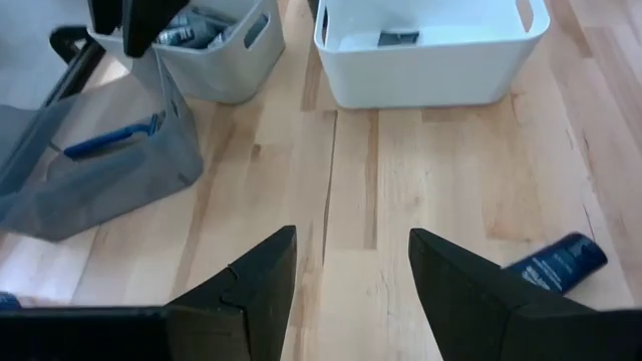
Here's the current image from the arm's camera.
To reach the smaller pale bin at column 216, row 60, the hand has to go left.
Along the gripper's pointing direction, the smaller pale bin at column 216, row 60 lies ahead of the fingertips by 0.247 m.
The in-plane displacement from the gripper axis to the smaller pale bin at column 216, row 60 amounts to 0.118 m to the left and 0.060 m up.
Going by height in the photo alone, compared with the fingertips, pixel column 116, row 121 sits higher.
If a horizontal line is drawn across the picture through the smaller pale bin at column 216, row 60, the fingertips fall below it.
